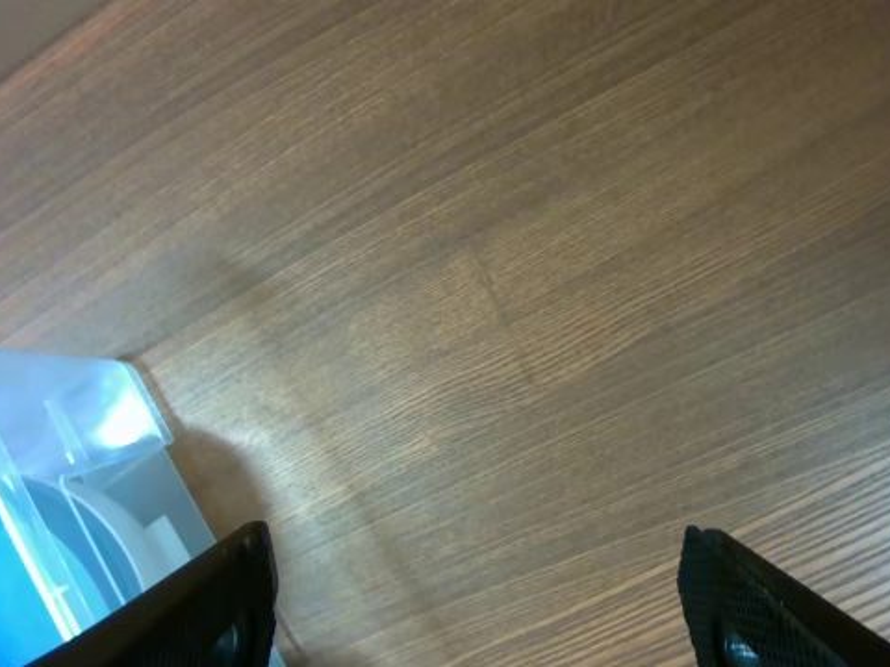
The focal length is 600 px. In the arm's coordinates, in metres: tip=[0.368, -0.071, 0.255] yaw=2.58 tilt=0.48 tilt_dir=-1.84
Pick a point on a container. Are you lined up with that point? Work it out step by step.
Container: at (36, 427)
Going straight down, the gripper lands at: (561, 404)
Gap right in the picture: about -0.267 m
Gap up in the picture: about -0.011 m
Picture right, in the arm's axes = (cos(yaw), sin(yaw)) = (cos(2.58), sin(2.58)) = (-0.846, 0.533)
Picture up, in the arm's axes = (-sin(yaw), cos(yaw)) = (-0.533, -0.846)
Move = gap right * picture right + gap up * picture up = -0.267 * (-0.846, 0.533) + (-0.011) * (-0.533, -0.846) = (0.232, -0.133) m
New position = tip + move = (0.368, -0.071) + (0.232, -0.133) = (0.600, -0.204) m
Distance to move = sqrt(0.232^2 + (-0.133)^2) = 0.267 m
Lined up (within 0.02 m)? 0.267 >= 0.02, so no
